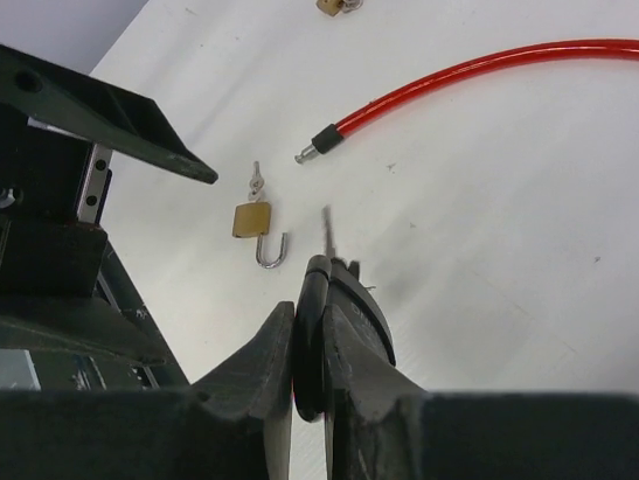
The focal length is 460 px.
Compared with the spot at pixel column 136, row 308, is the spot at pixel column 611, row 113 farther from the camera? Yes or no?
no
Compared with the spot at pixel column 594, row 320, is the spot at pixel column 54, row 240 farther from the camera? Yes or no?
no
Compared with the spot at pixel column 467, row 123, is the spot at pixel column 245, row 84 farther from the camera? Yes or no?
yes
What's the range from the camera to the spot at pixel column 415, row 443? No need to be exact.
about 4 cm
